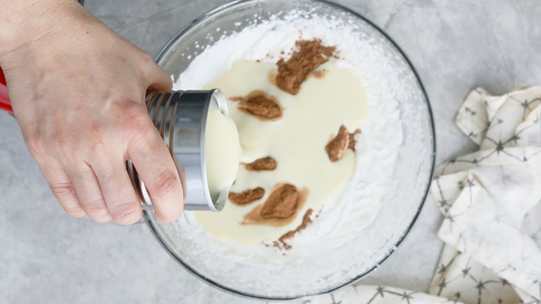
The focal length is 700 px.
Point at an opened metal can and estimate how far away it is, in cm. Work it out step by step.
Position in the image: (185, 144)
Opposite edges: (181, 91), (188, 209)
Size in the image = √((188 − 181)² + (209 − 91)²) = 118 px
True size ≈ 7.5 cm
Depth = focal length × true size ÷ size in the image = 700 × 7.5 ÷ 118 = 44.5 cm
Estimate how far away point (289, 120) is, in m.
0.57
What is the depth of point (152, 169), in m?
0.42
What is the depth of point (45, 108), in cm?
43.4
